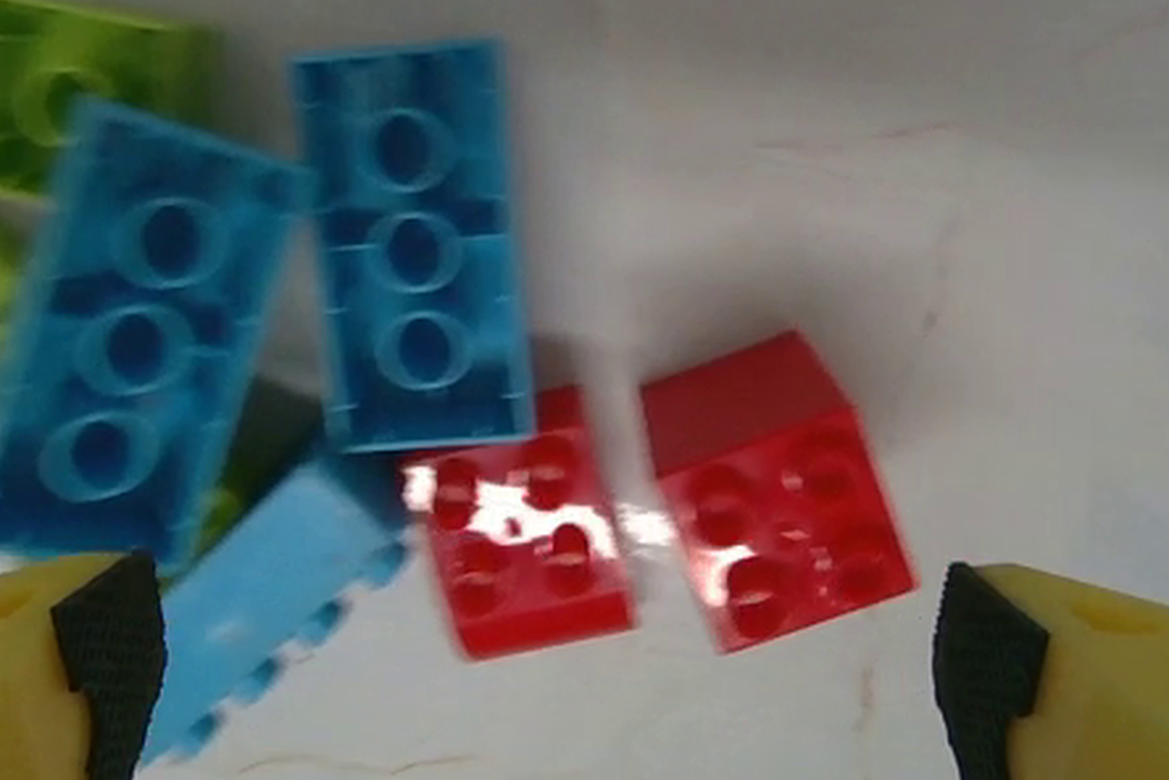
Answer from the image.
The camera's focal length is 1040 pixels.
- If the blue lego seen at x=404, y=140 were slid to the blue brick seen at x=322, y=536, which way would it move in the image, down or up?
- Down.
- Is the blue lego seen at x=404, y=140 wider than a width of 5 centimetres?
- No.
